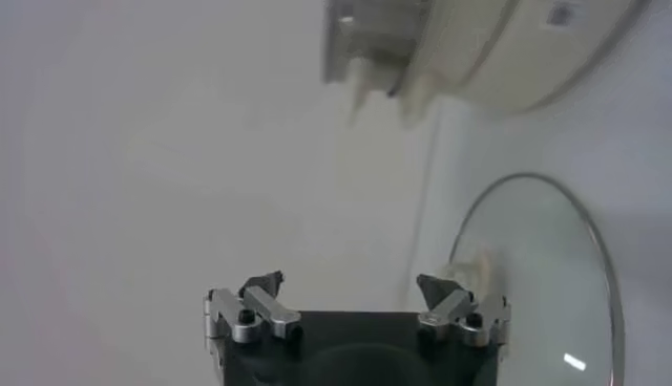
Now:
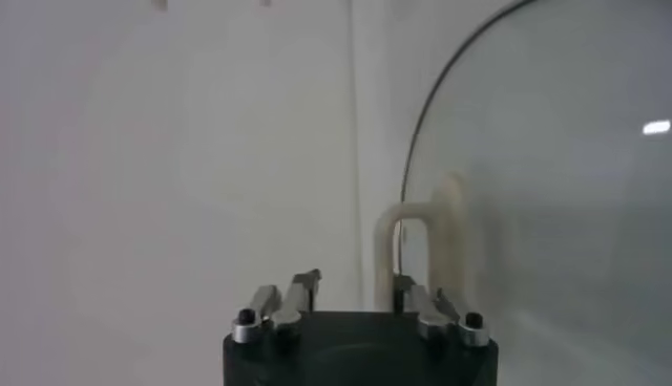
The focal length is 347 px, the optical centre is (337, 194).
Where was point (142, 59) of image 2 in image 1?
[284, 96]
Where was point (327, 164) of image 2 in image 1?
[399, 195]
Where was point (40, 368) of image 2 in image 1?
[173, 294]
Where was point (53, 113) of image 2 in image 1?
[218, 124]
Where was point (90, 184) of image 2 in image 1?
[231, 176]
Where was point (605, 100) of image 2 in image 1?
[565, 228]
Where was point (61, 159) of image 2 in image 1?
[216, 156]
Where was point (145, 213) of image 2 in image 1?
[263, 204]
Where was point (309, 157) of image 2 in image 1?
[387, 188]
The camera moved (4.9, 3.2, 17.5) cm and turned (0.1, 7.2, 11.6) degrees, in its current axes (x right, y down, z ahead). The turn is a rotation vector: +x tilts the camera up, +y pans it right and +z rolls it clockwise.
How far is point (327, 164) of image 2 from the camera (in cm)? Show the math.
In image 1: (399, 195)
Lens distortion: small
Without the rotation = (399, 195) rotated by (-0.1, -7.2, -11.6) degrees = (354, 188)
Parallax in x = 354 - 327 = 27 px
Pixels from centre = 354 - 337 = 17 px
Depth = (focal length * move right - pixels from centre * move ahead) / parallax = (347 * 4.9 - 17 * 17.5) / 27 = (1700.3 - 297.5) / 27 = 1402.8 / 27 = 52.0 cm
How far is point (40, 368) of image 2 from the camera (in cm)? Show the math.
In image 1: (173, 294)
Lens distortion: small
Without the rotation = (173, 294) rotated by (-0.1, -7.2, -11.6) degrees = (142, 339)
Parallax in x = 142 - 40 = 102 px
Pixels from centre = 142 - 337 = -195 px
Depth = (focal length * move right - pixels from centre * move ahead) / parallax = (347 * 4.9 - (-195) * 17.5) / 102 = (1700.3 - (-3412.5)) / 102 = 5112.8 / 102 = 50.1 cm
